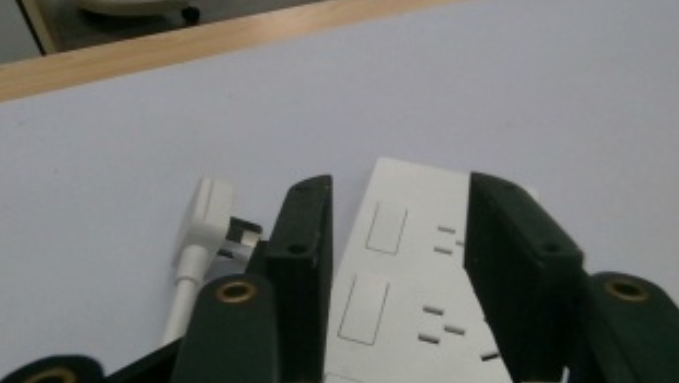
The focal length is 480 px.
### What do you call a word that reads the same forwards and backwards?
It is called a palindrome.

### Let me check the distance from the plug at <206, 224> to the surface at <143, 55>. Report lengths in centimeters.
approx 25.1 cm

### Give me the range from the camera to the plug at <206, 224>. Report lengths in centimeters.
Looks like 20.3 cm.

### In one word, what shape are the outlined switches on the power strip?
Rectangular

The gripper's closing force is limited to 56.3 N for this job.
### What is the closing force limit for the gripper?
The closing force limit is 56.3 N.

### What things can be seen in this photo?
A white power strip, a white plug with its cord, dark gripper fingers and a pale table with a wooden edge are in view.

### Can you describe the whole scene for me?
Two dark gripper fingers reach over a pale tabletop with a wooden edge. Beyond and between them are a white power strip and a white plug on a cord. Part of the floor shows past the table's edge, at the top left.

